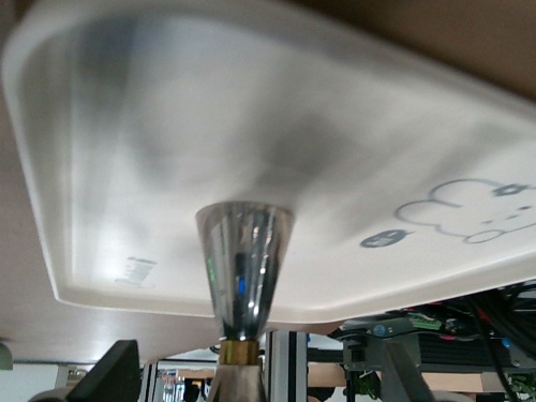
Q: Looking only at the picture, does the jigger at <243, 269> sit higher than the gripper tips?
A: yes
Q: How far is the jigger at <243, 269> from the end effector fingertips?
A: roughly 0.041 m
